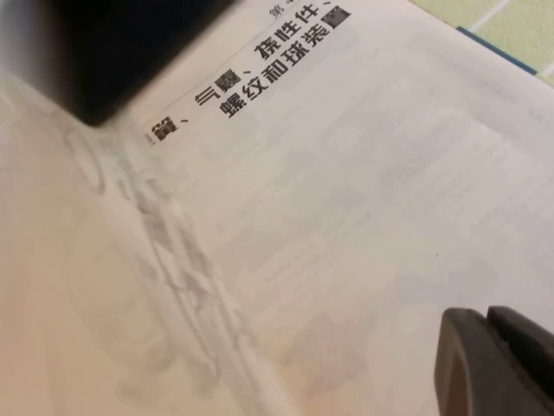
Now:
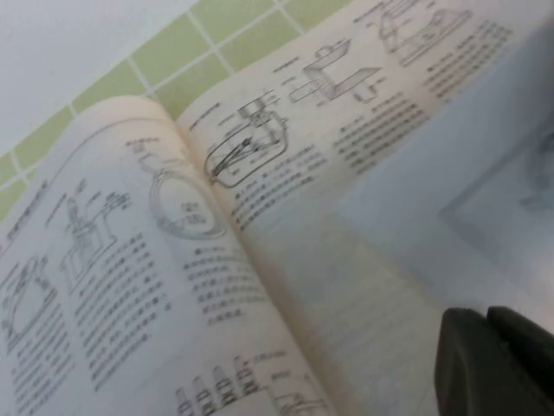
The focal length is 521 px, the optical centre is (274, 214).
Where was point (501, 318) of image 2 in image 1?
on the gripper
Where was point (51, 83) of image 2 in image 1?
out of view
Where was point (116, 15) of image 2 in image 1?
out of view
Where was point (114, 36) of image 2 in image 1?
out of view
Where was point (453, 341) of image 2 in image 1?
on the gripper
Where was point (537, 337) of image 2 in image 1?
on the gripper
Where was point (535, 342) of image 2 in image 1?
on the gripper
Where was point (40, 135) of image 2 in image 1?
out of view
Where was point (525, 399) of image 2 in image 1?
on the gripper
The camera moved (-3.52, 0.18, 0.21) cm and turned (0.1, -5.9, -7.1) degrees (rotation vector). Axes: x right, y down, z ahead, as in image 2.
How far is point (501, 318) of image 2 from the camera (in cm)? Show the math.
Match in image 1: it moves with the camera, so can't triangulate
Estimated depth ≈ 10.3 cm
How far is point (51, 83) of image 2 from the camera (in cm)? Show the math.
Match in image 1: out of view, so can't triangulate
Estimated depth ≈ 33.9 cm
